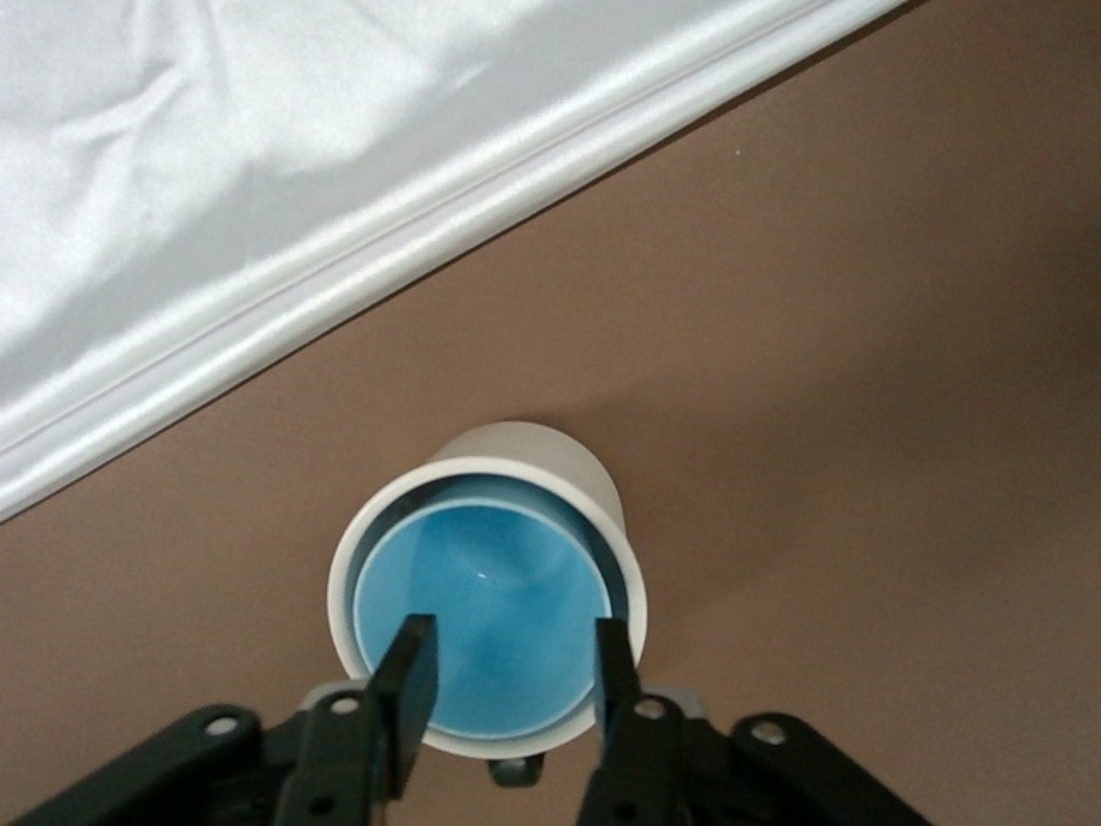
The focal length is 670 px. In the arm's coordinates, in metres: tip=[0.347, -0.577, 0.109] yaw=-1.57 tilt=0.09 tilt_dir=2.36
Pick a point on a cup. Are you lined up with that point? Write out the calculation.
Cup: at (499, 537)
Going straight down, the gripper lands at: (545, 542)
Error right in the picture ≈ -0.018 m
Error up in the picture ≈ 0.001 m
Picture right, in the arm's axes = (cos(yaw), sin(yaw)) = (cos(-1.57), sin(-1.57)) = (0.001, -1.000)
Picture up, in the arm's axes = (-sin(yaw), cos(yaw)) = (1.000, 0.001)
Move = error right × picture right + error up × picture up = -0.018 × (0.001, -1.000) + 0.001 × (1.000, 0.001) = (0.001, 0.018) m
Target = tip + move = (0.347, -0.577) + (0.001, 0.018) = (0.348, -0.559) m
Distance to move = √(0.001² + 0.018²) = 0.018 m
Lined up (within 0.02 m)? 0.018 < 0.02, so yes
